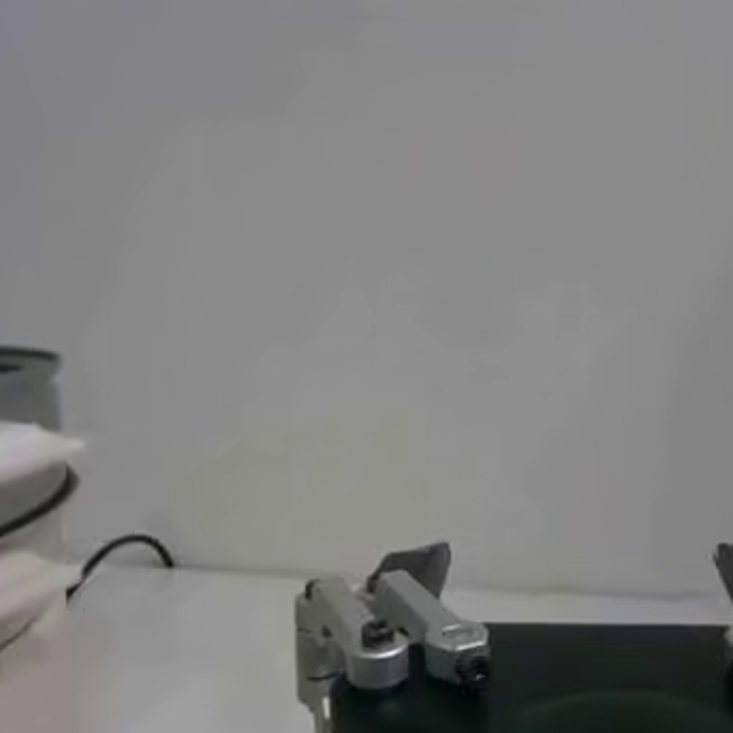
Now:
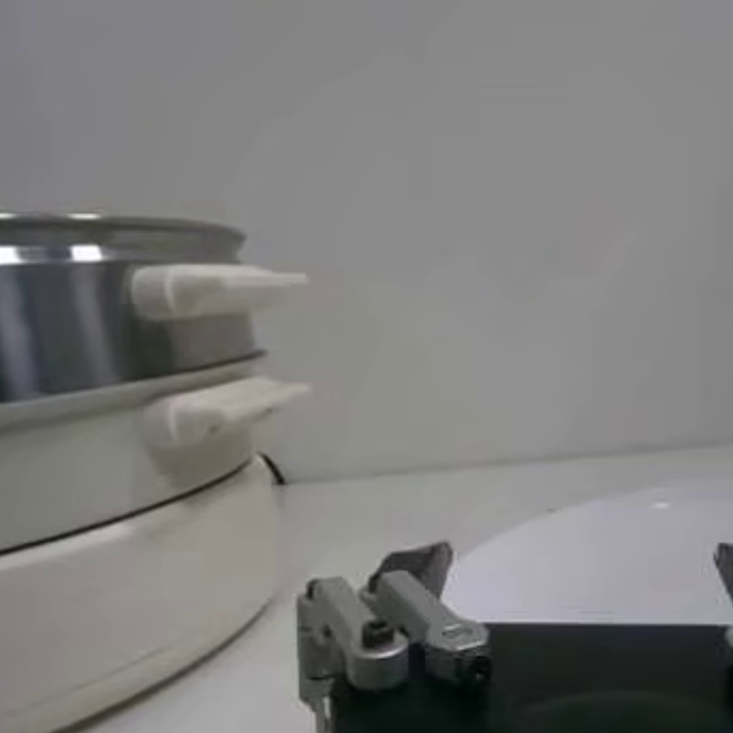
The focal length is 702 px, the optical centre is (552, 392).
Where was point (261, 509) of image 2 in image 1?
[18, 700]
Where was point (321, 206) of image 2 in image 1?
[240, 277]
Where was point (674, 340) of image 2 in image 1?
[610, 479]
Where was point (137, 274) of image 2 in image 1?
out of view
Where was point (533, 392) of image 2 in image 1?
[447, 512]
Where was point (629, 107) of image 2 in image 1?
[587, 214]
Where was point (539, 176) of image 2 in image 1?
[478, 277]
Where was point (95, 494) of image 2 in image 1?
out of view
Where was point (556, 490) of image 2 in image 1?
hidden
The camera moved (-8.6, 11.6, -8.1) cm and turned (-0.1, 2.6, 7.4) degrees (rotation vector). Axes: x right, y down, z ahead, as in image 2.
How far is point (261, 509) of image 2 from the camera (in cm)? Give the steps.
In image 1: (18, 700)
Lens distortion: small
Without the rotation = (18, 700) rotated by (0.1, -2.6, -7.4) degrees = (13, 780)
Disparity in y = 780 - 509 = 271 px
Pixels from centre = 780 - 392 = 388 px
Depth = (focal length × move down - pixels from centre × move ahead) / disparity = (702 × 11.6 - 388 × (-8.1)) / 271 = (8143.2 - (-3142.8)) / 271 = 11286 / 271 = 41.6 cm
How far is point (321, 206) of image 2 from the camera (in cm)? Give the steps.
In image 1: (240, 277)
Lens distortion: small
Without the rotation = (240, 277) rotated by (0.1, -2.6, -7.4) degrees = (188, 317)
Disparity in x = 188 - 321 = -133 px
Pixels from centre = 188 - 552 = -364 px
Depth = (focal length × move right - pixels from centre × move ahead) / disparity = (702 × (-8.6) - (-364) × (-8.1)) / (-133) = (-6037.2 - 2948.4) / (-133) = -8985.6 / (-133) = 67.6 cm
